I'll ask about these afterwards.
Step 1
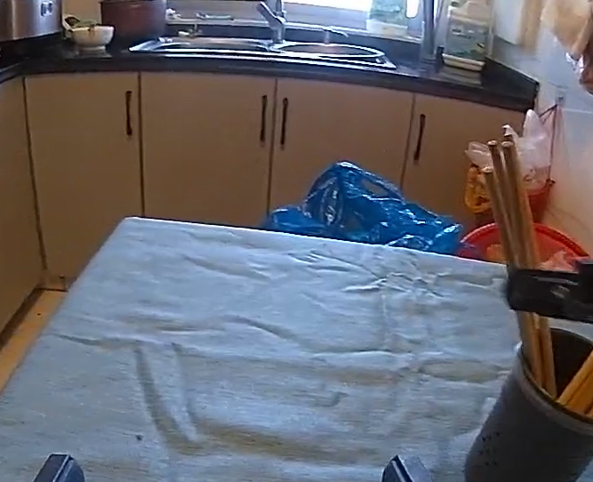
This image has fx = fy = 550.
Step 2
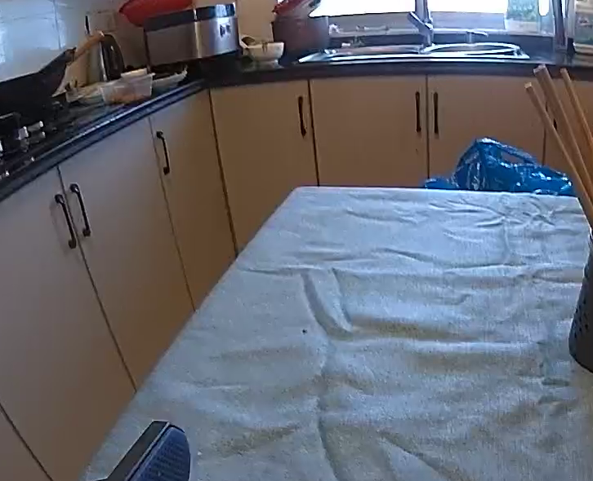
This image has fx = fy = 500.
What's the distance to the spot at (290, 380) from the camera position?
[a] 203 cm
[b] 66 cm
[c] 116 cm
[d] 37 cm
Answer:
d
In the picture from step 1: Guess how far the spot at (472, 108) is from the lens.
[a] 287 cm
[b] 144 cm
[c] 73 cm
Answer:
b
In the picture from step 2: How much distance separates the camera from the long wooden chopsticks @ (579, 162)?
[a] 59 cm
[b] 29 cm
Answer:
b
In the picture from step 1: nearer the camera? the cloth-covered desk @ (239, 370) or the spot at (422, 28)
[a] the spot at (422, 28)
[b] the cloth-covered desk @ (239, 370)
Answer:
b
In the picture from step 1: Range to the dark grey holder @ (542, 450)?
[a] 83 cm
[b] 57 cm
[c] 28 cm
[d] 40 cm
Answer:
c
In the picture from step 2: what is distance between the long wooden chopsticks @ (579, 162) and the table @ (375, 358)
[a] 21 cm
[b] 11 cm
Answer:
a
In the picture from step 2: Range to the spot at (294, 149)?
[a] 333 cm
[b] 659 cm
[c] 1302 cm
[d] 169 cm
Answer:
d
